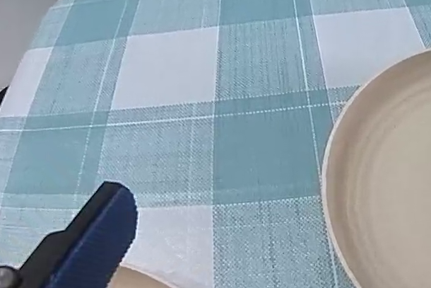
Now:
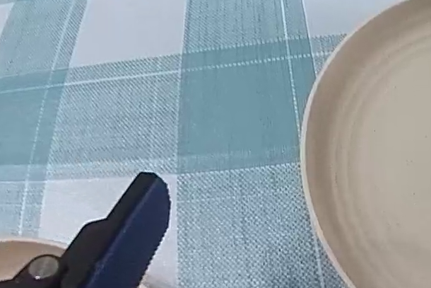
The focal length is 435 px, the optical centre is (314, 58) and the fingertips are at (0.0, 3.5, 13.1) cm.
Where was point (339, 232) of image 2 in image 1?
[355, 253]
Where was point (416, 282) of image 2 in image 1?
out of view
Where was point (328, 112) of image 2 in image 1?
[345, 153]
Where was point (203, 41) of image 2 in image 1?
[232, 90]
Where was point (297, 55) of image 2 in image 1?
[317, 104]
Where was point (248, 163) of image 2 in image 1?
[275, 196]
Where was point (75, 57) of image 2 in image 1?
[116, 101]
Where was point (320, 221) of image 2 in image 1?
[339, 244]
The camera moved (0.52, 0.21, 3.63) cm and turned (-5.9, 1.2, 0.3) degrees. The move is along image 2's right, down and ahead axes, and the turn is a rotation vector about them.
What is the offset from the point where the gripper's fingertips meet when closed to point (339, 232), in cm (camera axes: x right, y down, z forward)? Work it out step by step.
Same point in image 1: (355, 253)
Lens distortion: too large to triangulate
Estimated depth ≈ 16.6 cm
Right of the camera ≈ 1.0 cm
Down from the camera ≈ 7.0 cm
From the fingertips = (right, down, depth) − fingertips = (1.0, 7.0, 16.6) − (0.0, 3.5, 13.1) = (1.0, 3.5, 3.5) cm
Would closing now pinch that exact spot? no
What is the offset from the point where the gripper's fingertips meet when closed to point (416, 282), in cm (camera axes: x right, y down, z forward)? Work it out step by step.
Same point in image 1: out of view, so can't triangulate
Estimated depth ≈ 16.2 cm
Right of the camera ≈ 4.3 cm
Down from the camera ≈ 9.4 cm
From the fingertips = (right, down, depth) − fingertips = (4.3, 9.4, 16.2) − (0.0, 3.5, 13.1) = (4.3, 5.9, 3.1) cm
Would closing now pinch that exact spot? no
